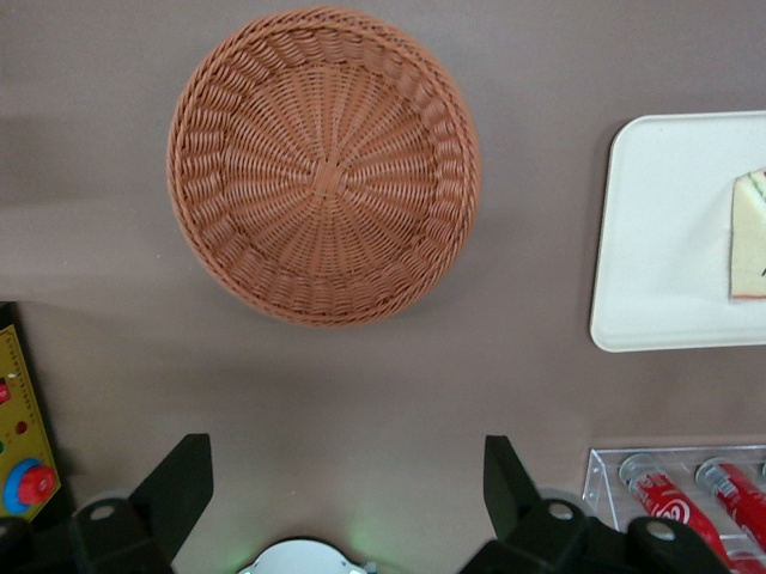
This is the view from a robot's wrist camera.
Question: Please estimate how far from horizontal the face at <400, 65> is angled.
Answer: 65°.

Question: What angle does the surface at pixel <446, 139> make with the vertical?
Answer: 29°.

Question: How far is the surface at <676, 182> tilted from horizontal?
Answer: 0°.

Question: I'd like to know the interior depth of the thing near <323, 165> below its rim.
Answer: 48mm.

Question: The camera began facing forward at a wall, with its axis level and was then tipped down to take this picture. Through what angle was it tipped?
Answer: 71°.

